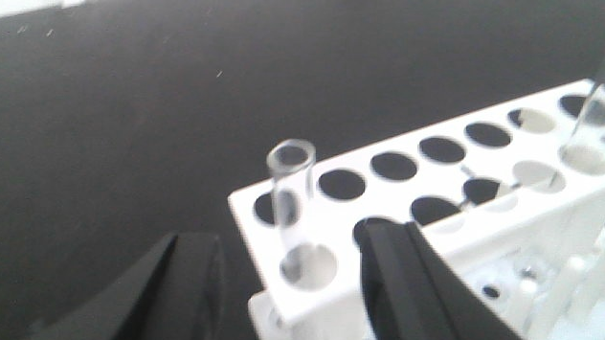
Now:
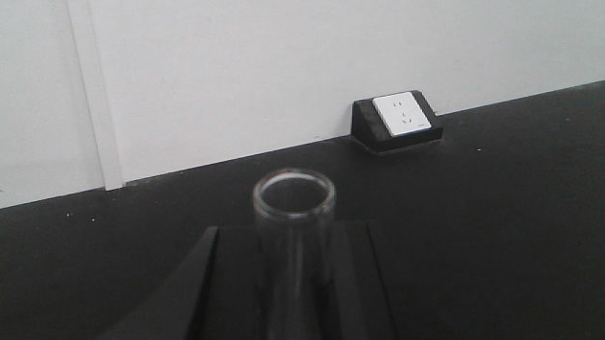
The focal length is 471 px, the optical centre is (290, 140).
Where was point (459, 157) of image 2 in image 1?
out of view
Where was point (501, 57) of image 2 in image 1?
out of view
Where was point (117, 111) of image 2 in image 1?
out of view
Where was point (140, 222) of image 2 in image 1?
[104, 32]
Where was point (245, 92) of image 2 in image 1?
out of view
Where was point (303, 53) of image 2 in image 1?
out of view
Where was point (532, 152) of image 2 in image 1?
out of view
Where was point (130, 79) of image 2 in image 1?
out of view
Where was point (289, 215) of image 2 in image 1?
moved
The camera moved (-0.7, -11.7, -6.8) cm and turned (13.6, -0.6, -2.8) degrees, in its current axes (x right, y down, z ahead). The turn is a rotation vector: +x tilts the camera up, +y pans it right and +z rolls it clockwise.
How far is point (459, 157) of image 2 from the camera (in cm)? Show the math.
Match in image 1: out of view, so can't triangulate
Estimated depth ≈ 82.3 cm
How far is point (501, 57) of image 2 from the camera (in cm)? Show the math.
Match in image 1: out of view, so can't triangulate
Estimated depth ≈ 99.7 cm
